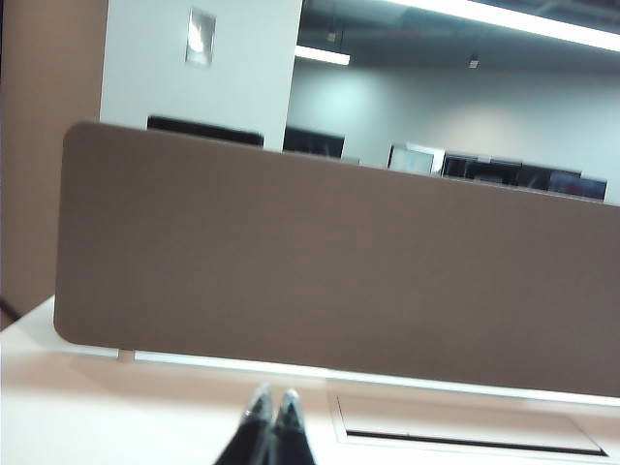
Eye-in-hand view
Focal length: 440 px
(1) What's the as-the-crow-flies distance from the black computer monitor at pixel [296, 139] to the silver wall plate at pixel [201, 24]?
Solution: 1.941 m
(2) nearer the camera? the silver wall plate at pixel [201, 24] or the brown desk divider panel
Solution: the brown desk divider panel
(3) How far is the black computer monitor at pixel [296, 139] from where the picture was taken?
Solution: 3.849 m
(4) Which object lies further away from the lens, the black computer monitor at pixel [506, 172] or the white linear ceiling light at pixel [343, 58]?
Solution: the white linear ceiling light
